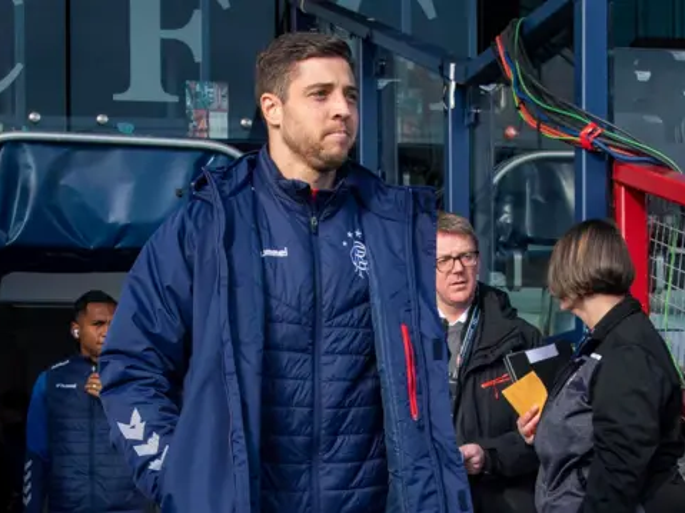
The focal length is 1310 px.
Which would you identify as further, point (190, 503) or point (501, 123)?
point (501, 123)

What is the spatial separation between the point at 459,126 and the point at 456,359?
147cm

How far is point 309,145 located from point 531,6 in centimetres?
429

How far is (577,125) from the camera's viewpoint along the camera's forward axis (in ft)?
13.2

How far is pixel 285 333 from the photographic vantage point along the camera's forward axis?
9.19 feet

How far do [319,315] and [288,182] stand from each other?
305 mm

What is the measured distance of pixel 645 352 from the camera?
3.34m

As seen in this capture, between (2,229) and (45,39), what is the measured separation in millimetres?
1060

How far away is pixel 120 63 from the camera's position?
22.2 ft

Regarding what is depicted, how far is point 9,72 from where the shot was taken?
6.60m

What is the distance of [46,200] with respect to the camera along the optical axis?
20.7 ft

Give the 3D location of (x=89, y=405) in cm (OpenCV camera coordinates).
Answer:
(-118, 70, 612)

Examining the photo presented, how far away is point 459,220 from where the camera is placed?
4367 millimetres

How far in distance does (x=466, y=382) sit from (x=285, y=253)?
4.69 ft

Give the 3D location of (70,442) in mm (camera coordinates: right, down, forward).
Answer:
(-1262, 864, 6074)

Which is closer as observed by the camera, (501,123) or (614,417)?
(614,417)

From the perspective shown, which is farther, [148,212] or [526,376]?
[148,212]

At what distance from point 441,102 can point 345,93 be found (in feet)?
8.52

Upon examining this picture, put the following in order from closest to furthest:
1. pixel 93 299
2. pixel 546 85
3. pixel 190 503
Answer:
pixel 190 503 < pixel 546 85 < pixel 93 299

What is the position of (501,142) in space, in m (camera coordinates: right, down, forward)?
(0.63, -0.45, 5.23)

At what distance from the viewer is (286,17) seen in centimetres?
694

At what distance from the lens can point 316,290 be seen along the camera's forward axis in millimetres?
2837

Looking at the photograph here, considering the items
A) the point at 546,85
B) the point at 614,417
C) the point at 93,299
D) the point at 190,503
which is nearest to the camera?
the point at 190,503
